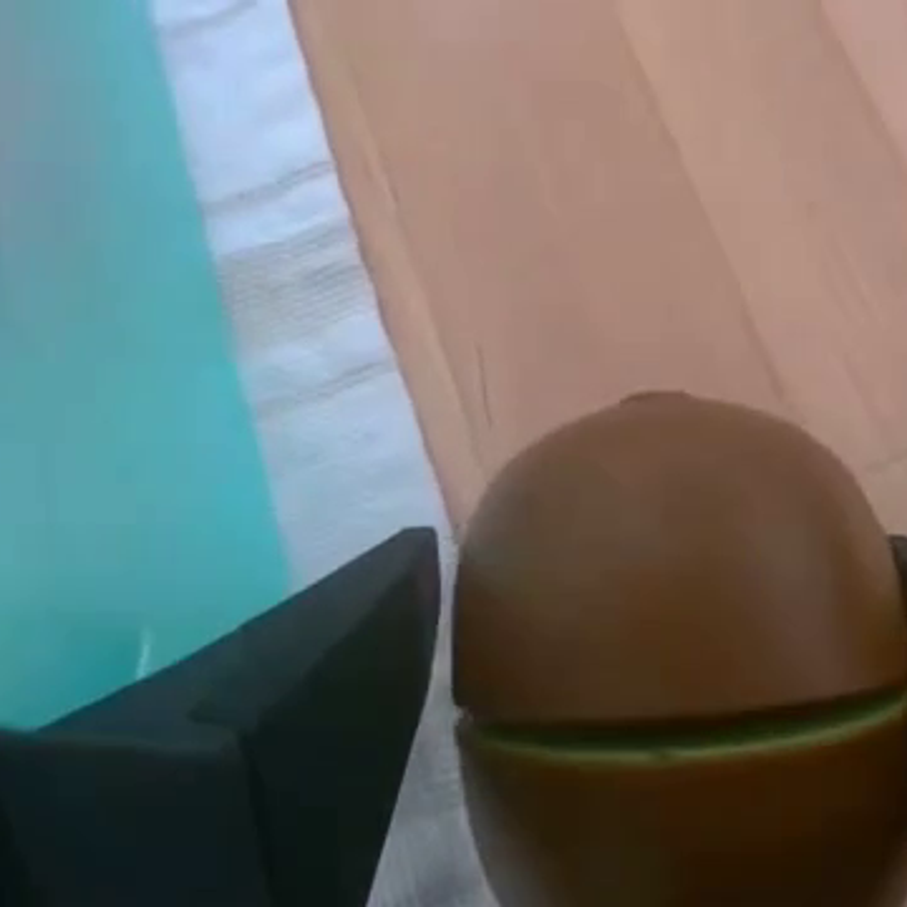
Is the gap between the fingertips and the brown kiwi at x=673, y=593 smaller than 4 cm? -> Yes
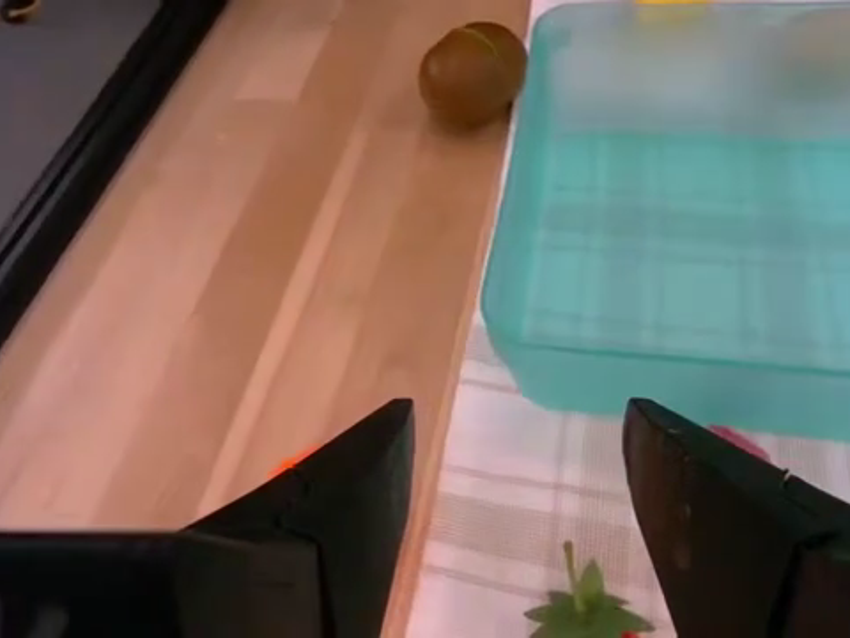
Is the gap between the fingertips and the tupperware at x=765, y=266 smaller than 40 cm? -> Yes
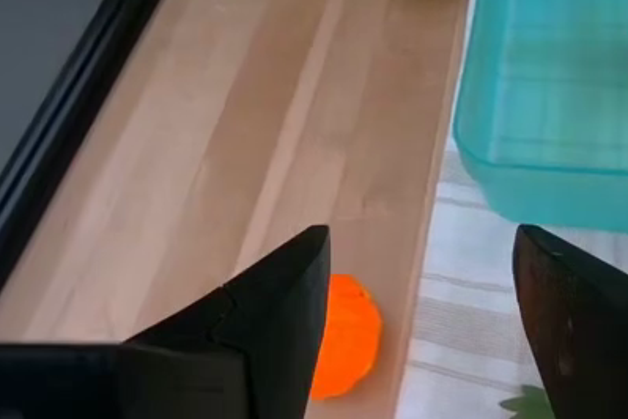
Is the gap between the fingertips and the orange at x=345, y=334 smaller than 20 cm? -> Yes
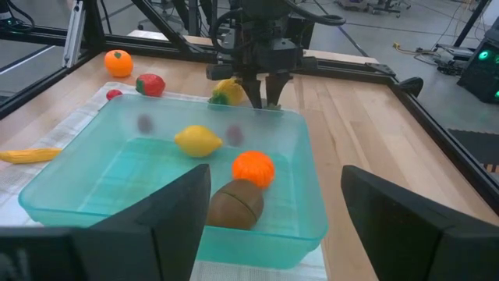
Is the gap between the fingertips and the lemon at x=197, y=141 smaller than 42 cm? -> Yes
